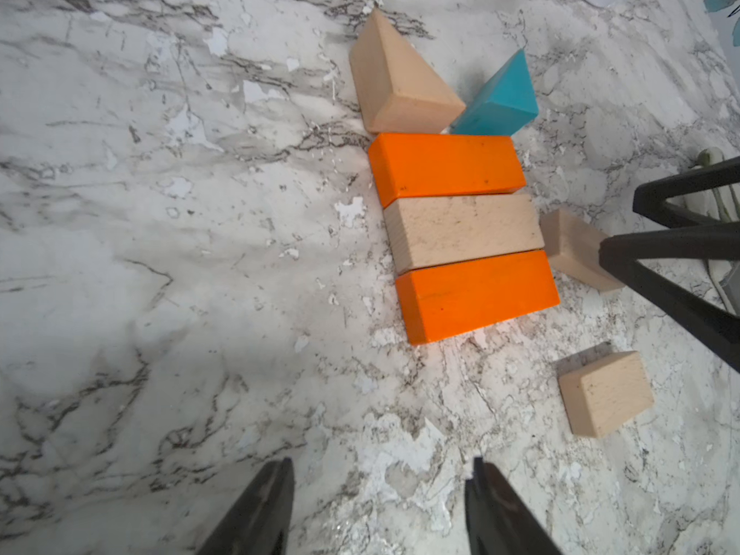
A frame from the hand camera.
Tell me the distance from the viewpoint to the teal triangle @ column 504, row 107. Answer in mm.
Approximately 188 mm.
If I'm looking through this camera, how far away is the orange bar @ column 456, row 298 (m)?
Approximately 0.160 m.
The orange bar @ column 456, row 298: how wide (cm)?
Approximately 2.8 cm.
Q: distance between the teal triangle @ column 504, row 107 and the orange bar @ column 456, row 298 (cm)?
Approximately 9.8 cm.
